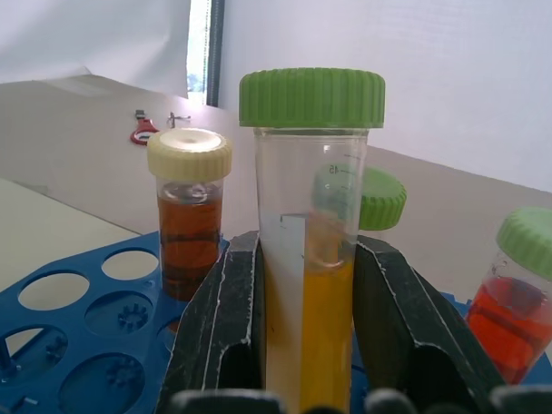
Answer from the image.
Let me know how far beyond the spot at 382,270 the spot at 445,37 sits along the viewing direction. A rough figure will do.
=> 64 cm more distance.
Of the spot at 385,24 and the spot at 139,361, which is a longer way from the camera?
=> It's the spot at 385,24.
How far is the spot at 385,24 to the spot at 382,270? A rough figure will do.
=> Looks like 82 cm.
Using depth, how far is the spot at 139,361 from the spot at 270,271? A rough figure will do.
=> ~7 cm
Say which is more distant from the camera: the spot at 334,217 or the spot at 28,182.
=> The spot at 28,182 is the more distant one.
distance the spot at 334,217 and the spot at 445,37
A rough figure will do.
=> Straight line: 80 cm.
